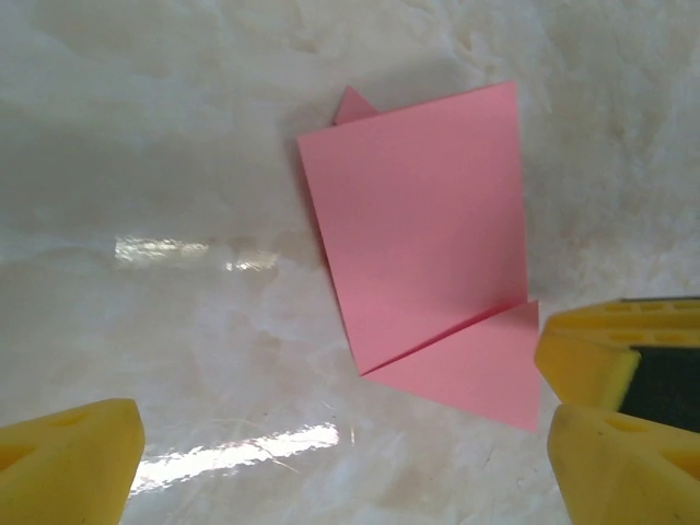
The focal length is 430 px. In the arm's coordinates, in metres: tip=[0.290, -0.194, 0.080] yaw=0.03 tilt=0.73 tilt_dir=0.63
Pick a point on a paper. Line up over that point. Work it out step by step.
Paper: pixel (417, 188)
Where the gripper would land: (230, 353)
Offset right in the image ≈ 0.074 m
Offset up in the image ≈ 0.060 m
Image right, in the arm's axes = (cos(yaw), sin(yaw)) = (cos(0.03), sin(0.03)) = (1.000, 0.030)
Image up, in the arm's axes = (-sin(yaw), cos(yaw)) = (-0.030, 1.000)
Move = offset right × image right + offset up × image up = 0.074 × (1.000, 0.030) + 0.060 × (-0.030, 1.000) = (0.072, 0.062) m
New position = tip + move = (0.290, -0.194) + (0.072, 0.062) = (0.362, -0.132) m
Distance to move = √(0.072² + 0.062²) = 0.095 m
Lined up before moving (within 0.02 m)? 0.095 ≥ 0.02, so no
